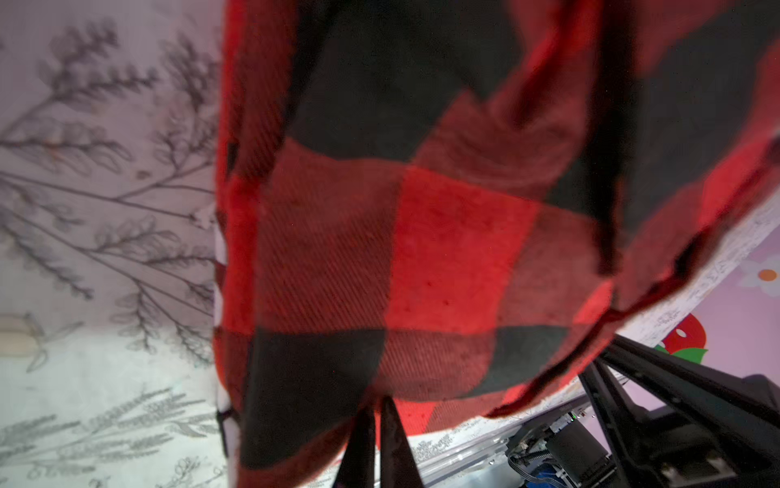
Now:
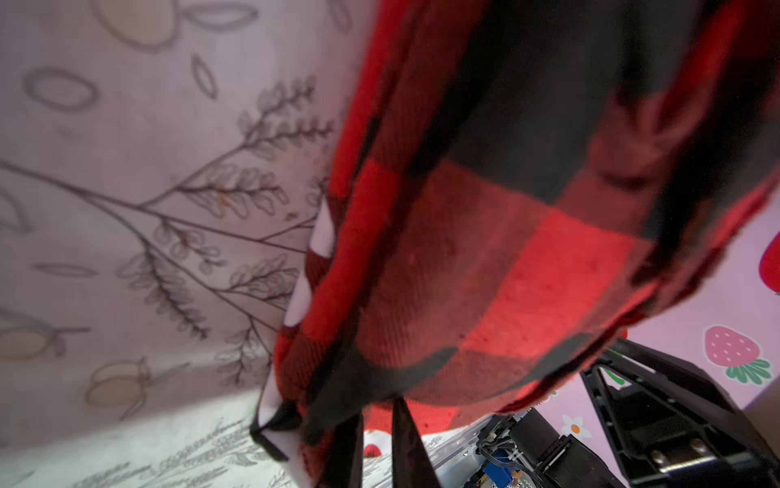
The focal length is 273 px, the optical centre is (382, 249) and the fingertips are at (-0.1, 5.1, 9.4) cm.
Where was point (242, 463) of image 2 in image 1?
[187, 433]
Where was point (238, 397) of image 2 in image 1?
[154, 363]
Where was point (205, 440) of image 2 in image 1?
[133, 404]
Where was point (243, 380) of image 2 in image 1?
[154, 346]
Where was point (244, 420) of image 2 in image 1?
[172, 389]
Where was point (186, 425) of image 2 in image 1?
[105, 386]
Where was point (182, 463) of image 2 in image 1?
[115, 424]
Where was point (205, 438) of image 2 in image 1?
[133, 402]
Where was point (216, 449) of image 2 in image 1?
[150, 415]
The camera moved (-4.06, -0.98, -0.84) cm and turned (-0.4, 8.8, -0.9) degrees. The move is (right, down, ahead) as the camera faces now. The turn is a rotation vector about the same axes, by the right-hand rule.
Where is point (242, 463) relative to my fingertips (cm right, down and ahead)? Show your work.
In image 1: (187, 433)
Lens distortion: small
Corrected for the turn = (187, 433) rotated by (0.4, -8.8, 0.9) degrees = (113, 452)
Shift in x = 113 - 242 = -129 px
Pixels from centre = 113 - 382 = -269 px
Depth = (focal length × move right - pixels from centre × move ahead) / shift = (273 × (-4.06) - (-269) × (-0.84)) / (-129) = (-1108.38 - 225.96) / (-129) = -1334.34 / (-129) = 10.3 cm
Right of the camera ≈ -5.2 cm
Down from the camera ≈ 7.5 cm
Offset = (right, down, depth) - fingertips = (-5.2, 7.5, 10.3) - (-0.1, 5.1, 9.4) = (-5.1, 2.4, 0.9) cm
Between the fingers? no
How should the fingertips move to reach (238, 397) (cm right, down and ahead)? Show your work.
In image 1: (154, 363)
Lens distortion: small
Corrected for the turn = (154, 363) rotated by (0.4, -8.8, 0.9) degrees = (70, 375)
Shift in x = 70 - 238 = -168 px
Pixels from centre = 70 - 382 = -312 px
Depth = (focal length × move right - pixels from centre × move ahead) / shift = (273 × (-4.06) - (-312) × (-0.84)) / (-168) = (-1108.38 - 262.08) / (-168) = -1370.46 / (-168) = 8.2 cm
Right of the camera ≈ -4.3 cm
Down from the camera ≈ 4.1 cm
Offset = (right, down, depth) - fingertips = (-4.3, 4.1, 8.2) - (-0.1, 5.1, 9.4) = (-4.2, -1.0, -1.2) cm
Between the fingers? maybe
